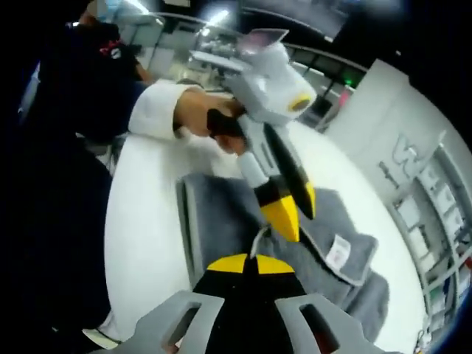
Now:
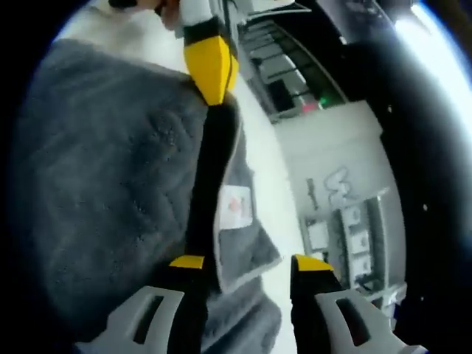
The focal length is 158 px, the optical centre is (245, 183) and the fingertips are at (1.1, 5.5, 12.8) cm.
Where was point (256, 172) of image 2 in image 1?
[335, 189]
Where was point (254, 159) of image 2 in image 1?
[327, 176]
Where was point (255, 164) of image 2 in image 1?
[333, 182]
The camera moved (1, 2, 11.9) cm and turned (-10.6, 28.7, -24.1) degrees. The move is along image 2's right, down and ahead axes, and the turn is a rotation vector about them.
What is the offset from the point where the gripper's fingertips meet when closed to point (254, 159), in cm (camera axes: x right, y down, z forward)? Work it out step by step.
Match in image 1: (327, 176)
Lens distortion: small
Without the rotation = (327, 176) rotated by (10.6, -28.7, 24.1) degrees = (246, 164)
Shift in x = 246 - 254 = -8 px, too small to triangulate
Depth by eye ≈ 36.4 cm
Right of the camera ≈ 1.9 cm
Down from the camera ≈ -5.6 cm
Offset = (right, down, depth) - fingertips = (1.9, -5.6, 36.4) - (1.1, 5.5, 12.8) = (0.8, -11.1, 23.6) cm
Between the fingers? no
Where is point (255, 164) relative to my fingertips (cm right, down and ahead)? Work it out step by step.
Match in image 1: (333, 182)
Lens distortion: too large to triangulate
Depth by eye ≈ 36.1 cm
Right of the camera = (x - centre x) · depth / focal length = (255 - 245) · 36.1 / 158 = 2.3 cm
Down from the camera = (y - centre y) · depth / focal length = (164 - 183) · 36.1 / 158 = -4.3 cm
Offset = (right, down, depth) - fingertips = (2.3, -4.3, 36.1) - (1.1, 5.5, 12.8) = (1.2, -9.8, 23.3) cm
Between the fingers? no
